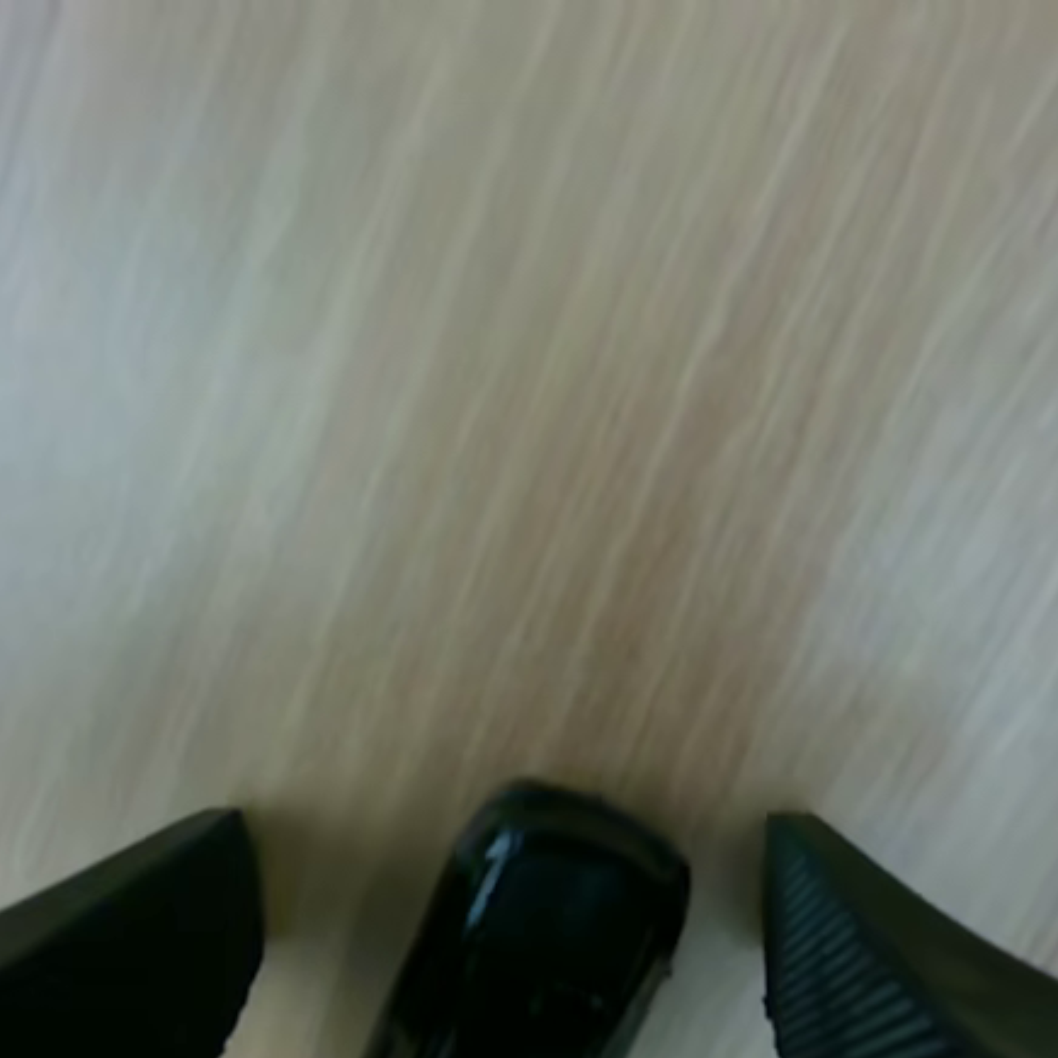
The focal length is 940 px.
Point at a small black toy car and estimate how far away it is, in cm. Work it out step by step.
Position in the image: (520, 974)
Edge pixels: (408, 958), (628, 1054)
Apparent span = √((628 − 408)² + (1054 − 958)²) = 240 px
Physical span ≈ 2.8 cm
Depth = focal length × physical span / apparent span = 940 × 2.8 / 240 = 11.0 cm
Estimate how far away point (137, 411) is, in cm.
11.4
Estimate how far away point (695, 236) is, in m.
0.110
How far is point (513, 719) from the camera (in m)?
0.120
